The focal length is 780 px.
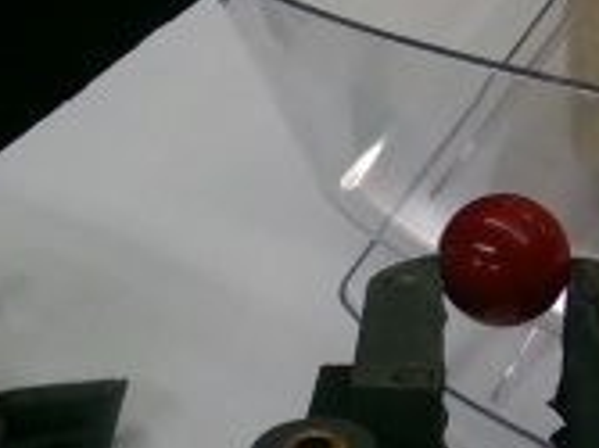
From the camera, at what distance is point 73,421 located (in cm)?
22.3

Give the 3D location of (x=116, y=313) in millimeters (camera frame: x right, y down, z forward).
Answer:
(-62, 32, 286)

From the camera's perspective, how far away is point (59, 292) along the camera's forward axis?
0.303 metres

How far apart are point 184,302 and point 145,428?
0.050 meters

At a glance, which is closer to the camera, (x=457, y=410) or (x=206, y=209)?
(x=457, y=410)

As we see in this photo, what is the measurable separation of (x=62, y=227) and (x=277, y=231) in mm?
92

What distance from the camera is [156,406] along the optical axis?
0.822 feet

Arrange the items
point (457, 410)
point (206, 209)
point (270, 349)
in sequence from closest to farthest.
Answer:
point (457, 410), point (270, 349), point (206, 209)

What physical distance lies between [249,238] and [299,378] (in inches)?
2.80

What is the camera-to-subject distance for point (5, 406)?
0.210 m

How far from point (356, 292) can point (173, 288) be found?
0.224ft

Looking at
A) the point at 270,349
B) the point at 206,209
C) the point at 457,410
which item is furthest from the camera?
the point at 206,209

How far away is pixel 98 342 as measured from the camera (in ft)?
0.914

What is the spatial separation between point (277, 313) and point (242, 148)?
0.324 feet

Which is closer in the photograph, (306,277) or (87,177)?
(306,277)

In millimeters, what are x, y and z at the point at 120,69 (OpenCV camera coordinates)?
(-86, -76, 415)

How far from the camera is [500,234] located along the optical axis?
0.107 m

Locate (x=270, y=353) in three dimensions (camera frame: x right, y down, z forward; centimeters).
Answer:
(-0.8, 4.1, 25.3)

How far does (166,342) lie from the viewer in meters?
0.270

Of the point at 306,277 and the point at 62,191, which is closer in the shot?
the point at 306,277

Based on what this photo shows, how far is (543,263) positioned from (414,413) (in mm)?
43

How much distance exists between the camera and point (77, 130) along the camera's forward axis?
0.383 m

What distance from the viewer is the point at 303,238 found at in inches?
11.37
